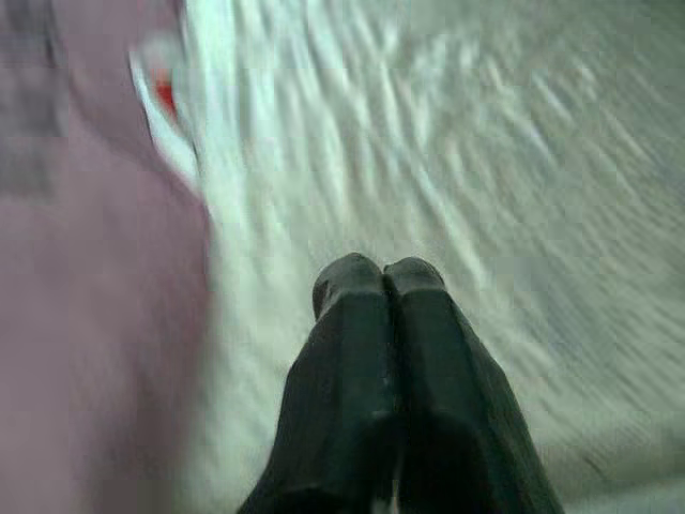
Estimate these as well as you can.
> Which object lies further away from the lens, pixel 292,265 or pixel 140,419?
When pixel 292,265 and pixel 140,419 are compared by camera distance, the farther is pixel 292,265.
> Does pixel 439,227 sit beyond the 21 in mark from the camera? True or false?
false
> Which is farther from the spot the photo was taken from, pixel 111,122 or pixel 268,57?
Of the two, pixel 111,122 and pixel 268,57, the farther is pixel 268,57.
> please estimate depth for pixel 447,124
Pixel 447,124 is at a depth of 14.5 in.
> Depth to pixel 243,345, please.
From the lens, pixel 243,345 is about 8.1 in away.
